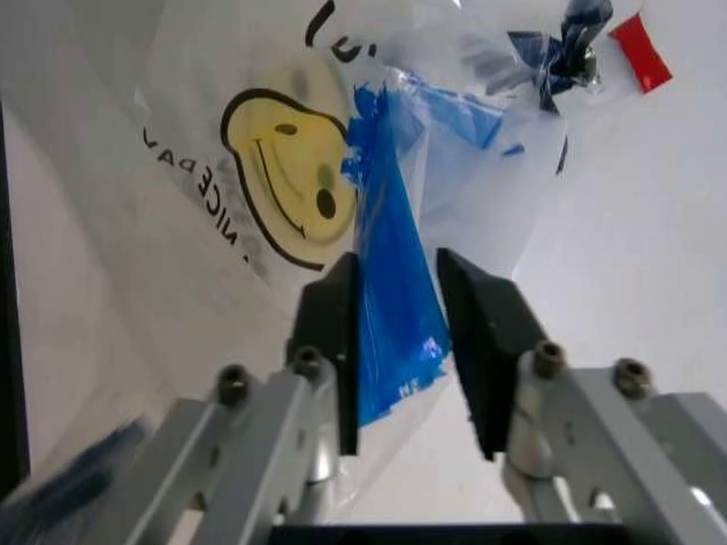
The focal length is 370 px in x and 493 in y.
Which is farther from the spot the photo was taken from, the surface at <111, 168> or the surface at <438, 511>?
The surface at <111, 168>
Which is farther from the spot the photo was taken from, the surface at <98, 285> or the surface at <390, 463>?
The surface at <98, 285>
What's the z-distance of the surface at <666, 167> from the camera?
28.8cm
Let me know the depth of the surface at <687, 151>.
28.6cm
What distance separates the surface at <571, 345> from the camera?
28.7cm
How far does the surface at <98, 285> sit from the surface at <571, 345>?
45.2cm
